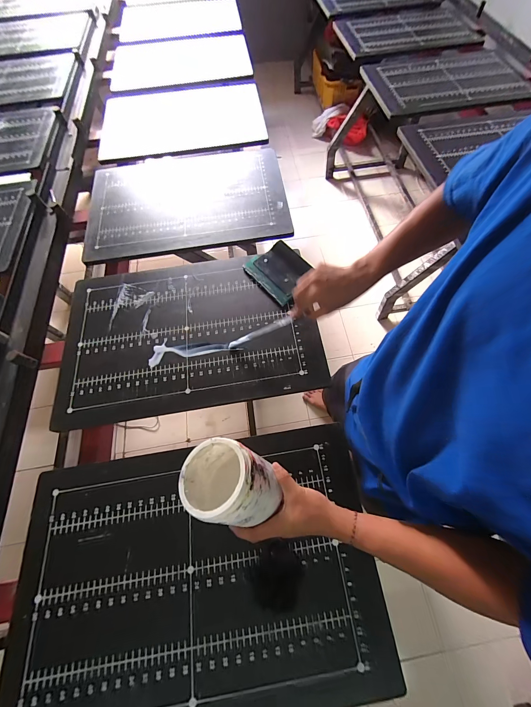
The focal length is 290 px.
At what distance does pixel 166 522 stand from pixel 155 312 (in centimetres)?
46.9

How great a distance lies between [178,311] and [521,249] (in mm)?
666

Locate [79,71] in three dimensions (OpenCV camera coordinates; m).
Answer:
(-0.860, -1.322, 1.414)

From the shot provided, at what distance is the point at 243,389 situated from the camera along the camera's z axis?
0.630 m

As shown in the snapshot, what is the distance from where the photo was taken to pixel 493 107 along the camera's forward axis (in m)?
1.064

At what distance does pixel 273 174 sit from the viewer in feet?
3.172

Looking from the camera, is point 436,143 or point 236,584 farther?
point 436,143

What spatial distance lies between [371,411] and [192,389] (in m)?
0.383

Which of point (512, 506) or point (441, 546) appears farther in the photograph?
point (441, 546)

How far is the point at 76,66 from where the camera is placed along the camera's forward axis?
1.381 metres

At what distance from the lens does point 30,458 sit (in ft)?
5.016

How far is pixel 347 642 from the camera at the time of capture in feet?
1.435

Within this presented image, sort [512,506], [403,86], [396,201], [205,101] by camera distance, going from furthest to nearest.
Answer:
[396,201]
[205,101]
[403,86]
[512,506]

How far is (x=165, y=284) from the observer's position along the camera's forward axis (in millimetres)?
777

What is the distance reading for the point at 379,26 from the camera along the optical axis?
149.3 centimetres

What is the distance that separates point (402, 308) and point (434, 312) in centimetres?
149.8

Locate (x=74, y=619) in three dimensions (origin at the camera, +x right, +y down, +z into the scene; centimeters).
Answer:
(-30.3, 42.8, 48.6)

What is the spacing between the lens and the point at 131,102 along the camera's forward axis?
1280 mm

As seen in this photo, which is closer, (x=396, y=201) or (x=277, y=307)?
(x=277, y=307)

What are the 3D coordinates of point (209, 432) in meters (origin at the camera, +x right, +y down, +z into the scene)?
(-0.265, 0.392, 1.438)

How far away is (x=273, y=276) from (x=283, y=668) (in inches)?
29.33

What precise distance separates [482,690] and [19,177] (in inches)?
102.12

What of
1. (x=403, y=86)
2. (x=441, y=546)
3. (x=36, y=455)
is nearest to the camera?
(x=441, y=546)
